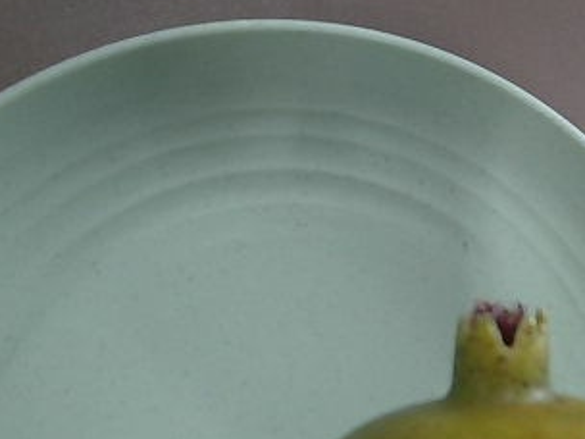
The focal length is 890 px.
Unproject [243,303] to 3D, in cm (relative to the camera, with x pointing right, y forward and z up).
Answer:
(-1.2, 23.0, -2.1)

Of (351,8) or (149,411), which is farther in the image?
(351,8)

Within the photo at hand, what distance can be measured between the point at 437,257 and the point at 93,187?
8.9 centimetres

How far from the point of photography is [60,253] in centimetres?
22.2

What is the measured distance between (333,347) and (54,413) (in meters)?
0.068

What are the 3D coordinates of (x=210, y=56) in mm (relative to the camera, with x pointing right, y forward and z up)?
(-19, 217, 39)

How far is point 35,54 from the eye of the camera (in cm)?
24.0

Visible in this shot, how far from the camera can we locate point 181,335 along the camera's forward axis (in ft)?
0.744

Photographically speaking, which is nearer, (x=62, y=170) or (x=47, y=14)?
(x=62, y=170)

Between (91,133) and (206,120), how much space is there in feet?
0.090

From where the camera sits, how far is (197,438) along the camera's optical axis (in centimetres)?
22.4

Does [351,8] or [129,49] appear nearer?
[129,49]

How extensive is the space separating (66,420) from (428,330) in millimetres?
91

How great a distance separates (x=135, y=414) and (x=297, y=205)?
0.211 ft

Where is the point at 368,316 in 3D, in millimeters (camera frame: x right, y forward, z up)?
(20, 234, -25)

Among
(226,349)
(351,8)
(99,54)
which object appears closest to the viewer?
(99,54)

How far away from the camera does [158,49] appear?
21.2 cm

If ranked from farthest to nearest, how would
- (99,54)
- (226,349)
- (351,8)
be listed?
(351,8) → (226,349) → (99,54)

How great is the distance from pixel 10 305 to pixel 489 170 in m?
0.122

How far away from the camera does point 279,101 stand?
228 millimetres

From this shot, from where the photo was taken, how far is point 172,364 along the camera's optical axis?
0.225 meters

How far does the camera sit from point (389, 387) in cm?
23.2

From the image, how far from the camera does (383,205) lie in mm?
236
